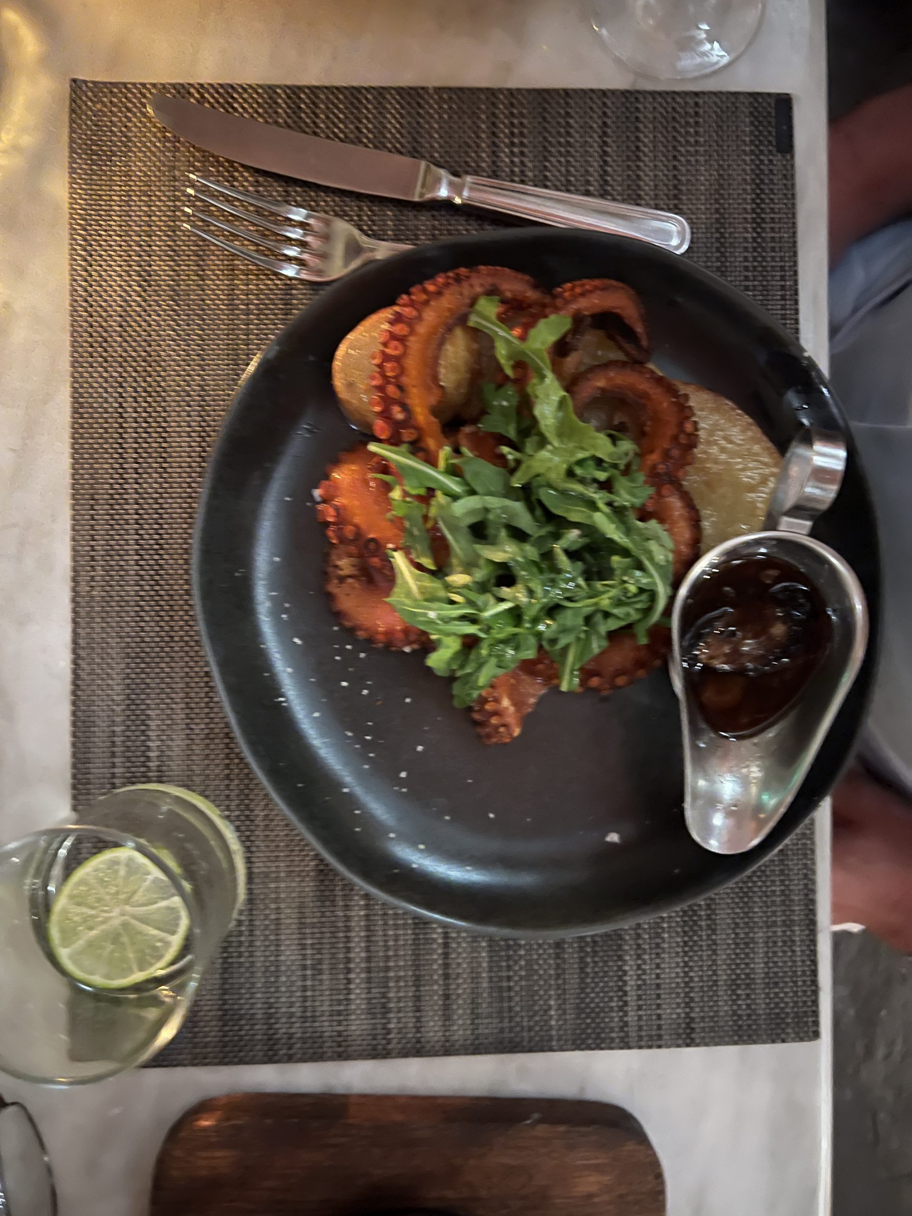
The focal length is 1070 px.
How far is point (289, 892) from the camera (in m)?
0.477
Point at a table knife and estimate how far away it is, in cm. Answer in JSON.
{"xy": [404, 176], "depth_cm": 46.1}
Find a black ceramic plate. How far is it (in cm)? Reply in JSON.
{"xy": [399, 715], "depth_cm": 46.3}
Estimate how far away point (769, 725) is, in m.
0.442
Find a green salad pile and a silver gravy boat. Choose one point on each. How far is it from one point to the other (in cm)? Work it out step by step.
Green salad pile: pixel (527, 530), depth: about 42.0 cm
Silver gravy boat: pixel (794, 738), depth: about 43.5 cm
Gap across the image: about 13.8 cm
Depth gap = 43.5 - 42.0 = 1.5 cm
Total distance = sqrt(gap across the image^2 + depth gap^2) = sqrt(13.8^2 + 1.5^2) = 13.9 cm
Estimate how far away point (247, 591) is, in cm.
45.3
